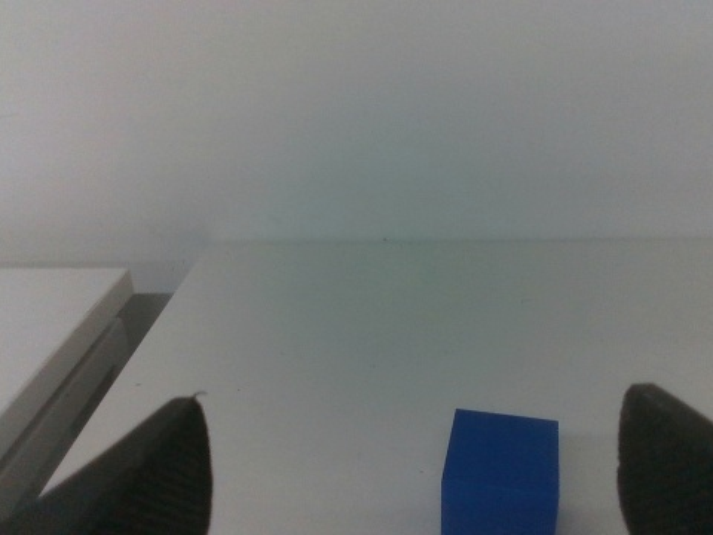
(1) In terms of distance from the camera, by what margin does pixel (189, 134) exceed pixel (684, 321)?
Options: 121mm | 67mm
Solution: 121mm
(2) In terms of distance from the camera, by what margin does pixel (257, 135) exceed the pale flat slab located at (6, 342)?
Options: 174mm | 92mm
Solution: 92mm
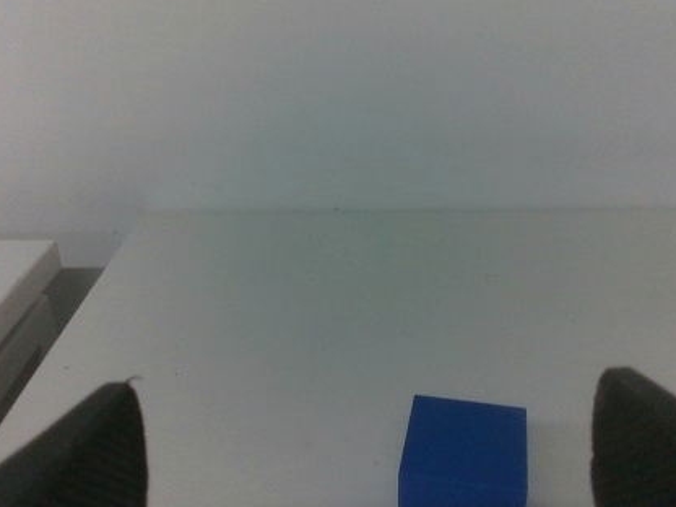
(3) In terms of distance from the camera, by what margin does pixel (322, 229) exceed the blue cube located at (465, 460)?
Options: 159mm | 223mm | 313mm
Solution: 313mm
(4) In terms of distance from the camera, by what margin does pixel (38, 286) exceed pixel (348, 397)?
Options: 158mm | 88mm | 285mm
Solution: 158mm
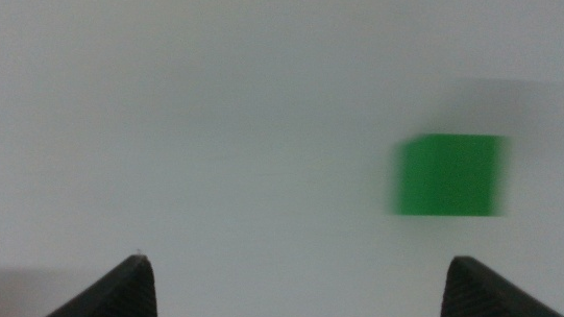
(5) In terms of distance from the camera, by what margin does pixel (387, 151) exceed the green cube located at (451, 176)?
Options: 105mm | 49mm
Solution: 49mm
